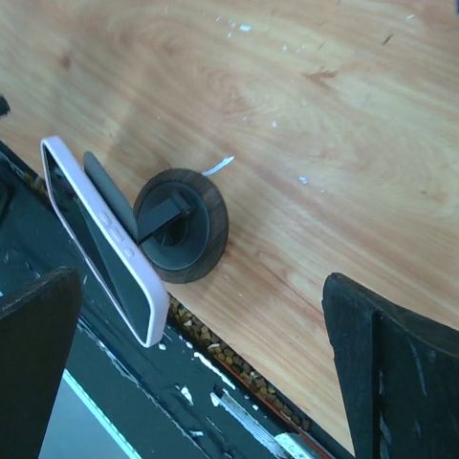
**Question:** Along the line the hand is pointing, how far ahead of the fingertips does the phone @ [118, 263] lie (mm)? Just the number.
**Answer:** 57

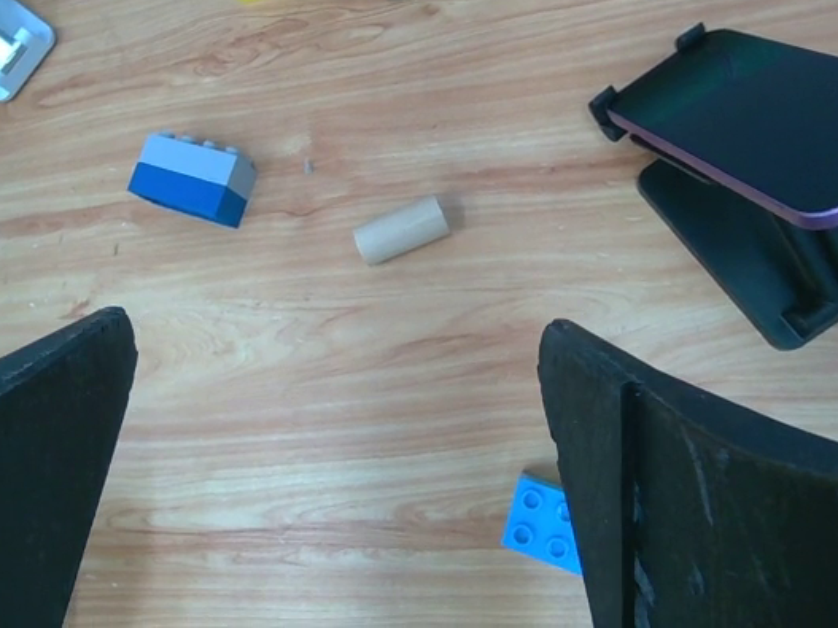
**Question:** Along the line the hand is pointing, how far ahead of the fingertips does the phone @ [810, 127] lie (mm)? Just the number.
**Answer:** 117

